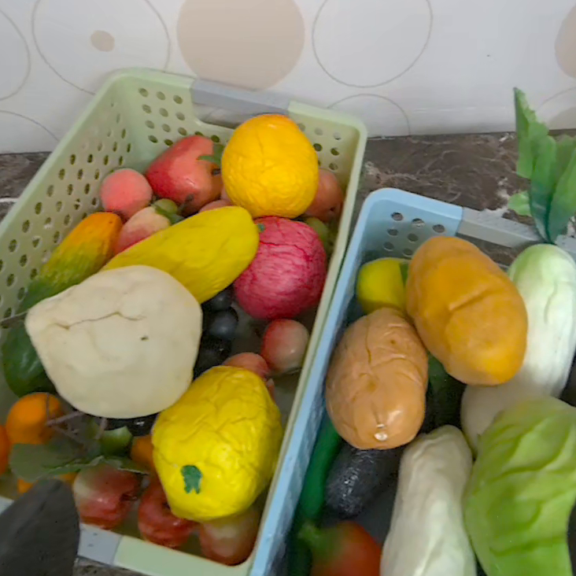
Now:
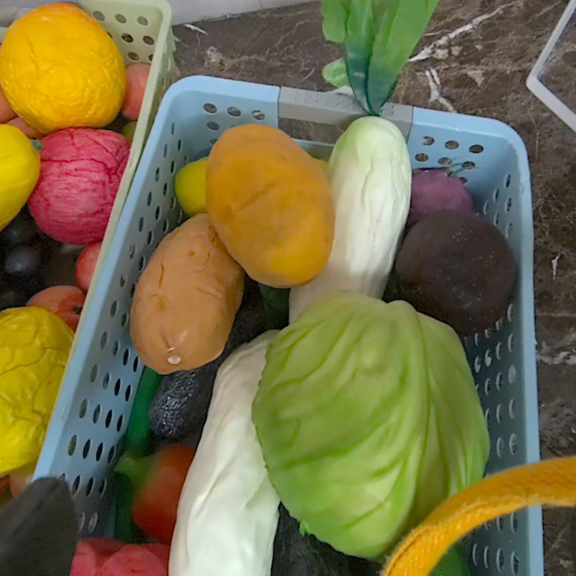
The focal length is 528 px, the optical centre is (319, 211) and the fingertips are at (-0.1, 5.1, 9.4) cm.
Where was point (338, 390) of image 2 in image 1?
[575, 482]
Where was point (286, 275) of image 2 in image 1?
[491, 375]
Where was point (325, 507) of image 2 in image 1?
out of view
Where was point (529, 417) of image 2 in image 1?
out of view
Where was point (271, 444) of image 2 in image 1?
[501, 526]
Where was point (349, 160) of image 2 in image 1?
[532, 280]
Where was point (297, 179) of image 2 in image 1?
[506, 290]
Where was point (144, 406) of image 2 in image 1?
[319, 479]
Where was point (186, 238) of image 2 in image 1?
[385, 327]
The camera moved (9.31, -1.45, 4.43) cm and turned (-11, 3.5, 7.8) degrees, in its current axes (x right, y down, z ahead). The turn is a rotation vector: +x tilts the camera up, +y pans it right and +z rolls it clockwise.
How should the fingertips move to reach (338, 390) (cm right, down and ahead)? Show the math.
In image 1: (575, 482)
Lens distortion: small
With the camera's turn undone = (575, 482) rotated by (11, -3.5, -7.8) degrees = (545, 328)
Parallax in x = 545 - 338 = 207 px
Pixels from centre = 545 - 319 = 226 px
Depth = (focal length × move right - pixels from centre × move ahead) / parallax = (528 × 9.31 - 226 × 4.43) / 207 = (4915.68 - 1001.18) / 207 = 3914.5 / 207 = 18.9 cm
Right of the camera ≈ 0.7 cm
Down from the camera ≈ 6.0 cm
From the fingertips = (right, down, depth) - fingertips = (0.7, 6.0, 18.9) - (-0.1, 5.1, 9.4) = (0.8, 0.9, 9.5) cm
Between the fingers? no
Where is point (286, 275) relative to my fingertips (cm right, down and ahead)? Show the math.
In image 1: (491, 375)
Lens distortion: small
With the camera's turn undone = (491, 375) rotated by (11, -3.5, -7.8) degrees = (463, 246)
Parallax in x = 463 - 286 = 177 px
Pixels from centre = 463 - 319 = 144 px
Depth = (focal length × move right - pixels from centre × move ahead) / parallax = (528 × 9.31 - 144 × 4.43) / 177 = (4915.68 - 637.92) / 177 = 4277.76 / 177 = 24.2 cm
Right of the camera = (x - centre x) × depth / focal length = (286 - 319) × 24.2 / 528 = -1.5 cm
Down from the camera = (y - centre y) × depth / focal length = (275 - 211) × 24.2 / 528 = 2.9 cm
From the fingertips = (right, down, depth) - fingertips = (-1.5, 2.9, 24.2) - (-0.1, 5.1, 9.4) = (-1.4, -2.2, 14.8) cm
Between the fingers? no
